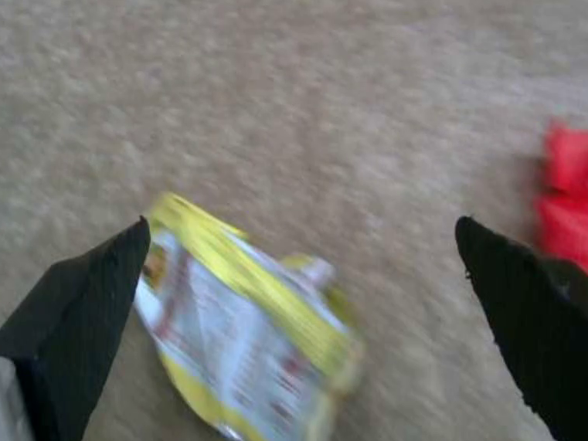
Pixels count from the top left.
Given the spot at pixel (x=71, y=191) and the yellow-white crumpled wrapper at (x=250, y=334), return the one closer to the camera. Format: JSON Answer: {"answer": "yellow-white crumpled wrapper at (x=250, y=334)"}
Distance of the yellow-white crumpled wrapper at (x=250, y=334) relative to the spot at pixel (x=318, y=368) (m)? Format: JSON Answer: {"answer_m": 0.026}
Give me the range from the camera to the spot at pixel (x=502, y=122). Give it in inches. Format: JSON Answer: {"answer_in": 9.2}
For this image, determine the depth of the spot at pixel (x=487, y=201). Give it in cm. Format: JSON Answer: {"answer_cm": 20.7}
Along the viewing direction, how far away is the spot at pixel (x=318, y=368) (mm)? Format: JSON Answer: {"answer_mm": 133}
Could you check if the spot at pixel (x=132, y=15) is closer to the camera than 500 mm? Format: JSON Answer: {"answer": true}
